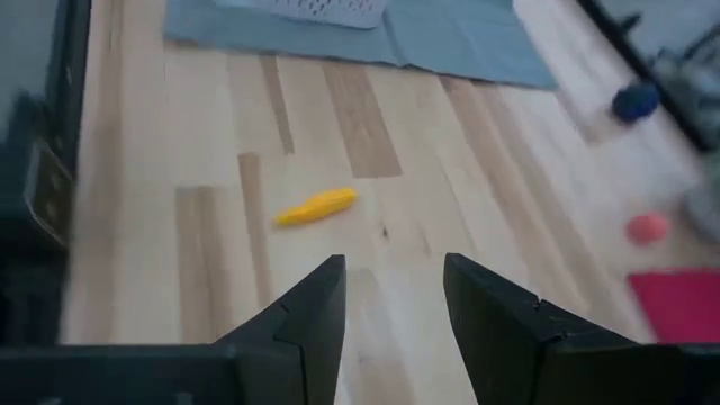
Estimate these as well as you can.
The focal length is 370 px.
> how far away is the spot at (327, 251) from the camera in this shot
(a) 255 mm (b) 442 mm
(a) 255 mm
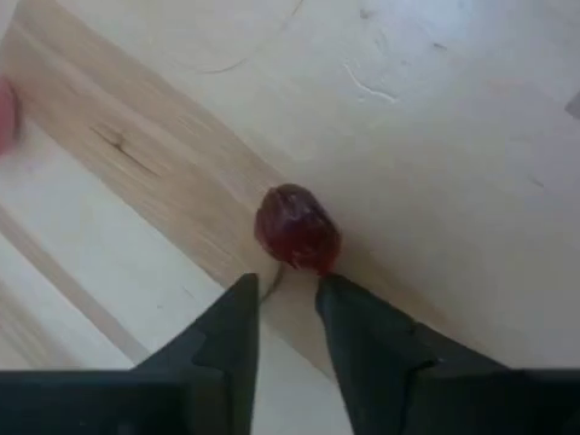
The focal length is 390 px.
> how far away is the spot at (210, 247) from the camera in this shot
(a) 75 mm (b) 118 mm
(b) 118 mm
